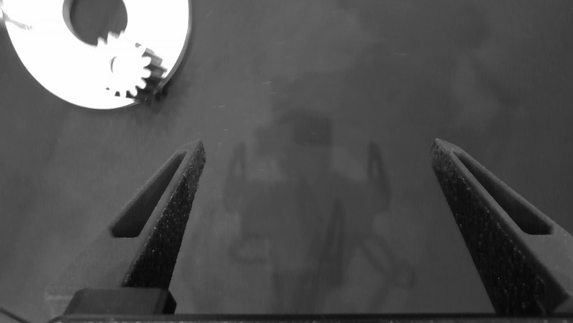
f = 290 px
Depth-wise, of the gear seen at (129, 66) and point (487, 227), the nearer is point (487, 227).
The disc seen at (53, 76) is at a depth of 22.5 cm.
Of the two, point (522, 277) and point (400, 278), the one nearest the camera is point (522, 277).
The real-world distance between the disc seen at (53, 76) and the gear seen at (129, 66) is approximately 7.7 cm.
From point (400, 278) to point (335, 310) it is 6.2 cm.
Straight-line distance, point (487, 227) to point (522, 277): 1.7 cm.
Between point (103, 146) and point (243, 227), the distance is 13.5 cm.
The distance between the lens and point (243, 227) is 24.4 cm.
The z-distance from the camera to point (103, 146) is 24.0 cm.
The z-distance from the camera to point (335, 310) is 25.0 cm.
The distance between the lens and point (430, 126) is 22.8 cm.
